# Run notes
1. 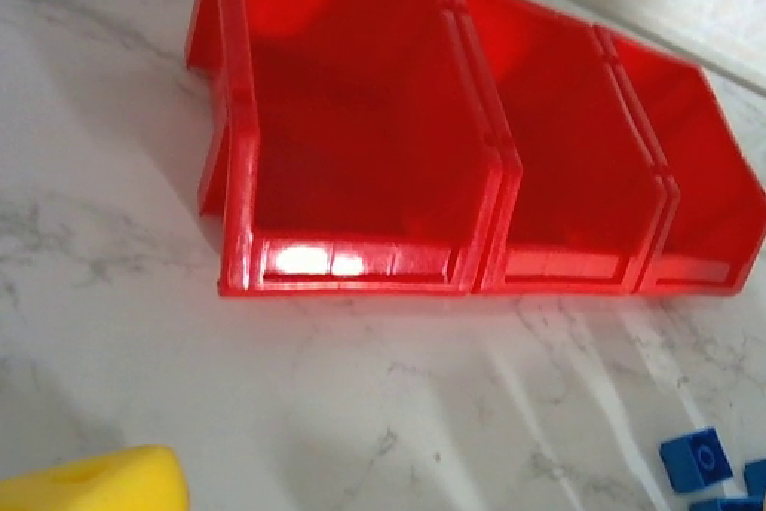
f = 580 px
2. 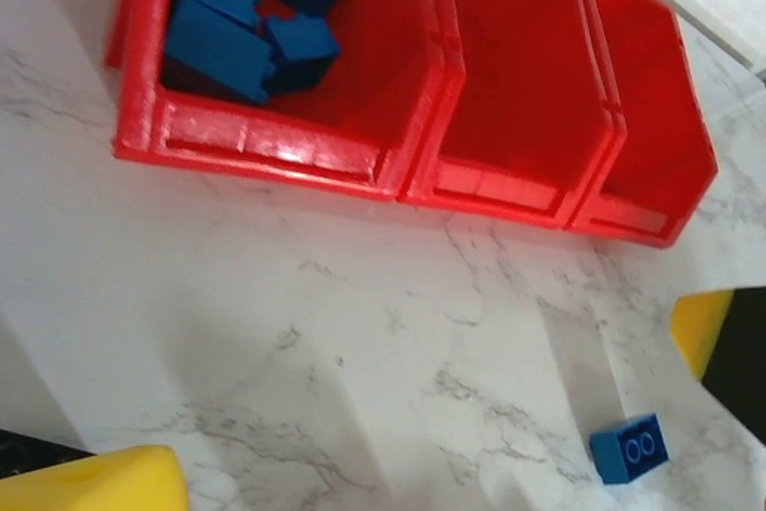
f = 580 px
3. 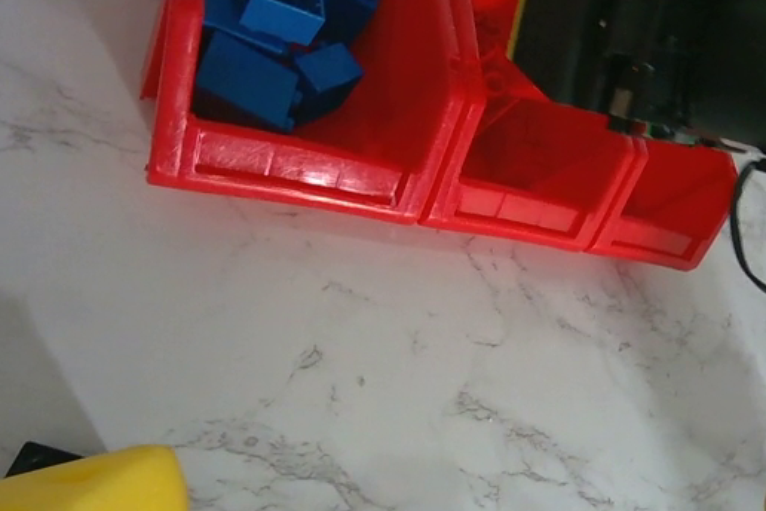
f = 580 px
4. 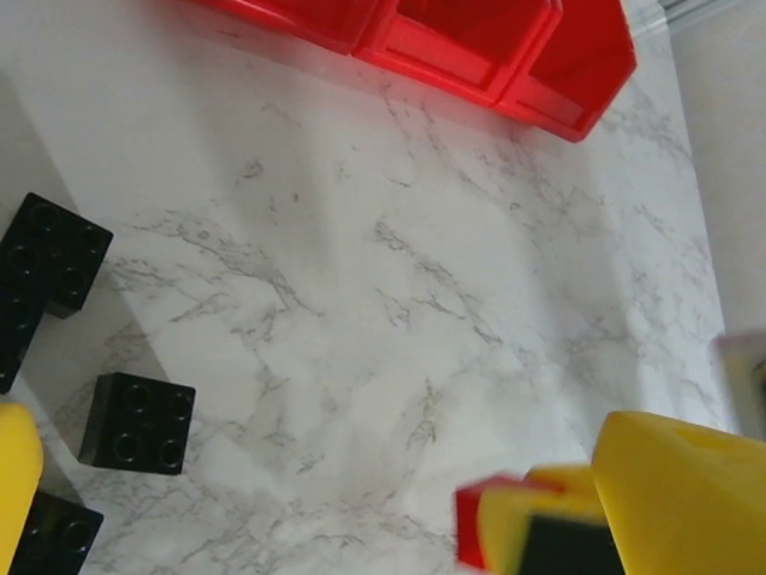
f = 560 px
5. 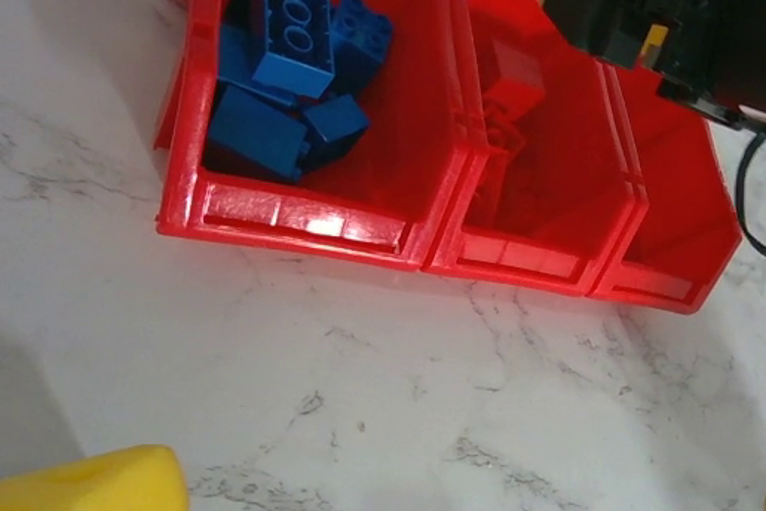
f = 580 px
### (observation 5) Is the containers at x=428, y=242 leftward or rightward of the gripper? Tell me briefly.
I'm going with left.

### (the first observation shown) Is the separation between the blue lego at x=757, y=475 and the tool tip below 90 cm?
Yes.

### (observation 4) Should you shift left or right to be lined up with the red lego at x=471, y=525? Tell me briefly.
Right.

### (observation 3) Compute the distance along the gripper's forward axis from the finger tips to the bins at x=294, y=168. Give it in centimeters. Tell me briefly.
16.9 cm or so.

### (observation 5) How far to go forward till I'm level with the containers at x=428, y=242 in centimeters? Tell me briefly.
About 19.1 cm along the axis.

